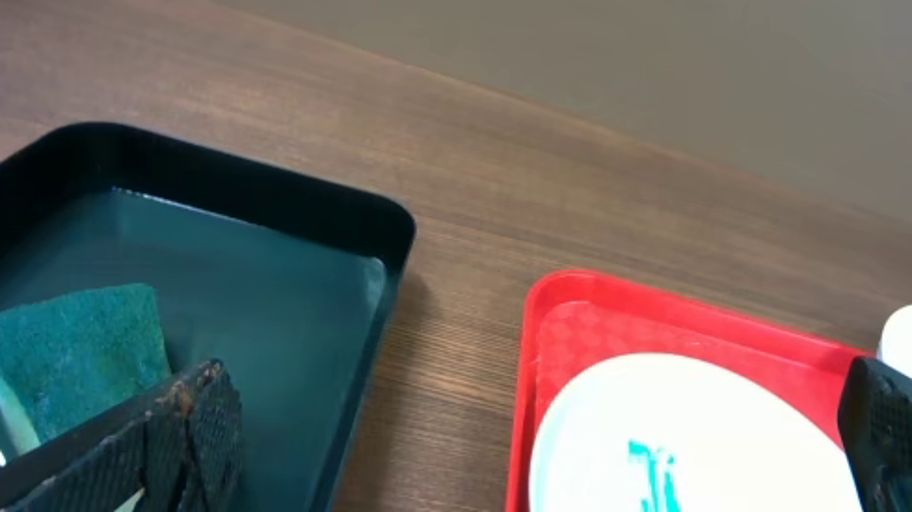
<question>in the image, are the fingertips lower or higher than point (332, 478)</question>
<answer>The fingertips are higher in the image.</answer>
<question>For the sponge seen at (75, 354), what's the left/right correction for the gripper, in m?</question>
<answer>Roughly 0.167 m left.</answer>
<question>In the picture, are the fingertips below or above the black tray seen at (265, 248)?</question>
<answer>In the picture, the fingertips are below the black tray seen at (265, 248).</answer>
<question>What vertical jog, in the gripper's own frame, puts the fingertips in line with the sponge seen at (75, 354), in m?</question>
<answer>It's 0.079 m down.</answer>
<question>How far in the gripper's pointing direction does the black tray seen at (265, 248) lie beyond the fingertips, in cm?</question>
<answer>About 20.8 cm, forward only.</answer>
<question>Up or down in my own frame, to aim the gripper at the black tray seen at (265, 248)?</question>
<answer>Move the gripper down.</answer>
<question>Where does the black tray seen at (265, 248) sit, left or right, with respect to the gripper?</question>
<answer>I'm going with left.</answer>
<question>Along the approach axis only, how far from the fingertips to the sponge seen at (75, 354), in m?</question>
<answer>0.093 m or so.</answer>
